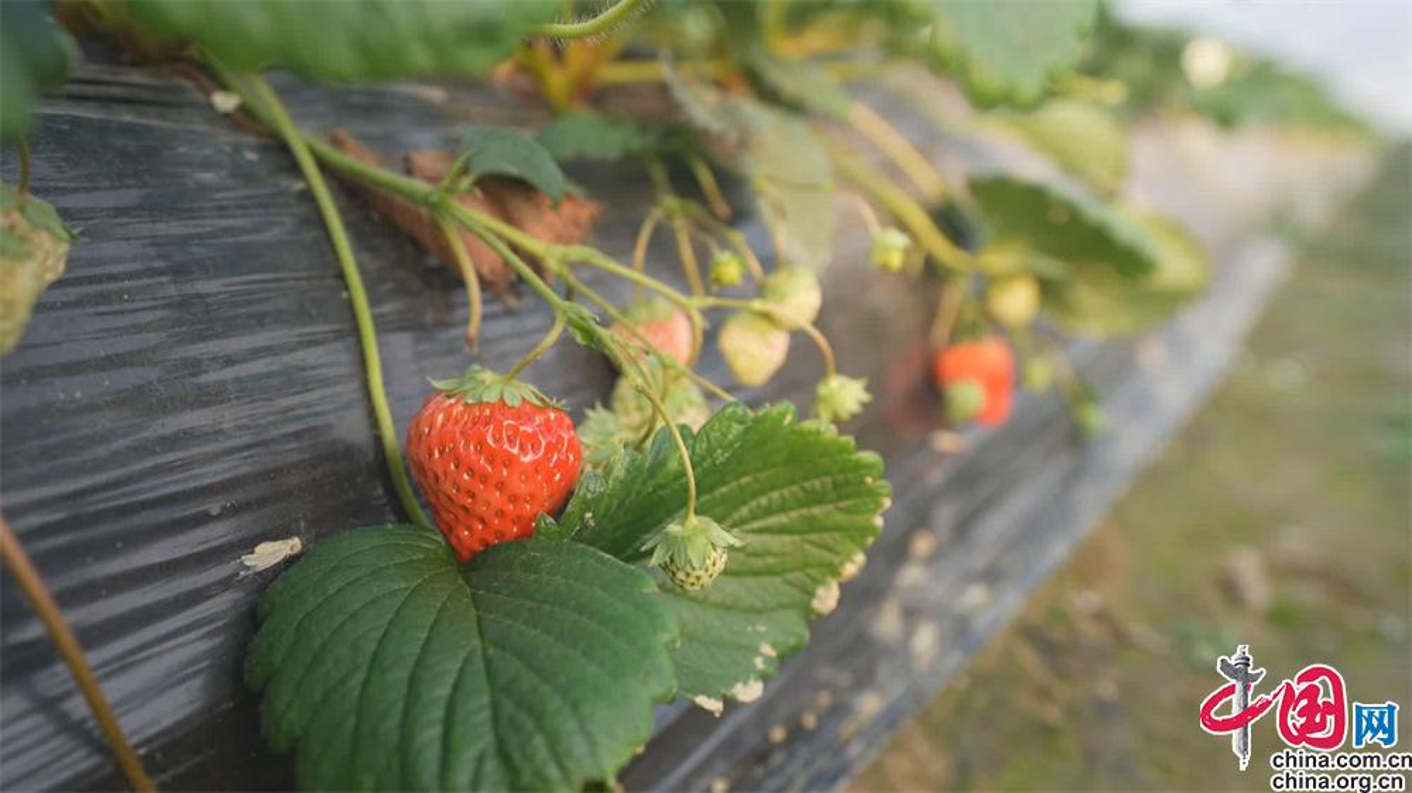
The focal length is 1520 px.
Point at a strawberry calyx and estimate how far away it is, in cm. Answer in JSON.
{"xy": [493, 390], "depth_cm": 31.0}
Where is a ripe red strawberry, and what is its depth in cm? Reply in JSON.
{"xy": [490, 459], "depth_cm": 30.5}
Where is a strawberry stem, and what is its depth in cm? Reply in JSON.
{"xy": [350, 275], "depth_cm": 34.3}
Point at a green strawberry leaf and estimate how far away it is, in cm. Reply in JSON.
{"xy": [775, 528], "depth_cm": 33.1}
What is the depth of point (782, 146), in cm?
44.7
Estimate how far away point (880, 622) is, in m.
0.468
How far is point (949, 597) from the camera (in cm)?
49.8
